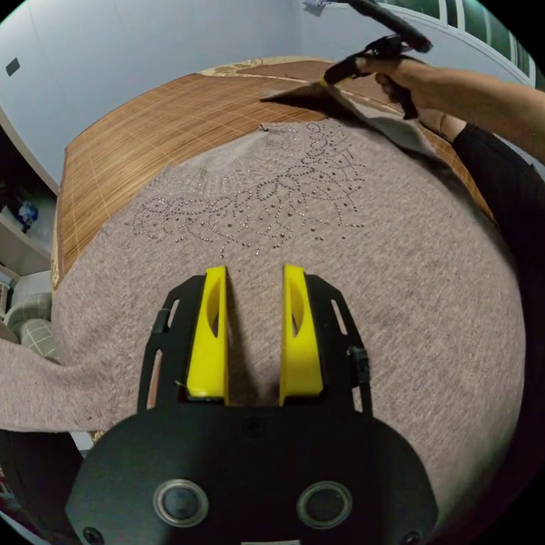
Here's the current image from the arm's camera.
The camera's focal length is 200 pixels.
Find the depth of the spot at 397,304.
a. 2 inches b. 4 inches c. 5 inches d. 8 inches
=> d.
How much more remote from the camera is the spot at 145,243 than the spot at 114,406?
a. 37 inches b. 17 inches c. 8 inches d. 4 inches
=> d.
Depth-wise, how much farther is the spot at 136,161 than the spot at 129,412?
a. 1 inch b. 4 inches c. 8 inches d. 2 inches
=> c.
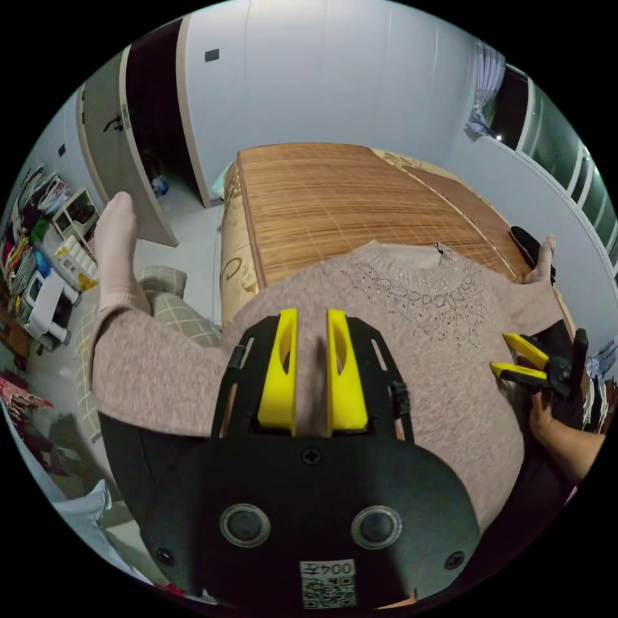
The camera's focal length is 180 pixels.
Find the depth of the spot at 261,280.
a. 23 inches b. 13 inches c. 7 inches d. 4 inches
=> b.
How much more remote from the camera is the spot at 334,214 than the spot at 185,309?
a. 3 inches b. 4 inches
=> a.
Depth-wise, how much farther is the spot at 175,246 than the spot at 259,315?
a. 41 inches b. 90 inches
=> a.
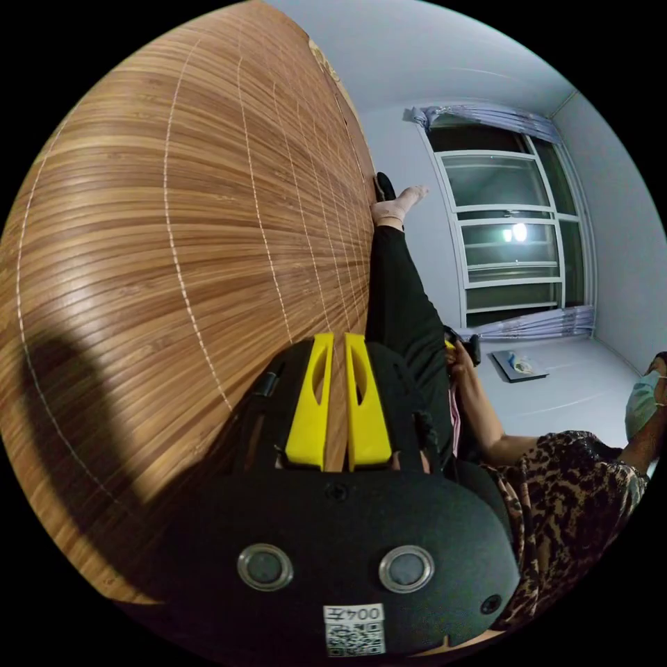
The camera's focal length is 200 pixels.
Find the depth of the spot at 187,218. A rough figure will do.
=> 4 inches
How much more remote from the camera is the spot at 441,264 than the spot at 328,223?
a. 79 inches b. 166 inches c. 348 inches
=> a.
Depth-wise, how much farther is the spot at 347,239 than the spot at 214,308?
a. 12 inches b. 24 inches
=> a.
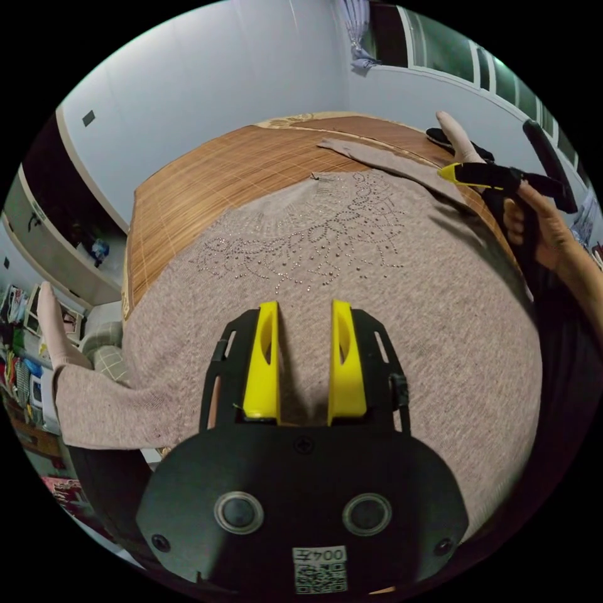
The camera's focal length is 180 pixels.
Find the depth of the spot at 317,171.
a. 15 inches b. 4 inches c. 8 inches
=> a.
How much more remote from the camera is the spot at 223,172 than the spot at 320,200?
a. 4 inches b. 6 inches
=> b.
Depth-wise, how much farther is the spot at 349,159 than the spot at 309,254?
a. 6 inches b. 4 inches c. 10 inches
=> a.
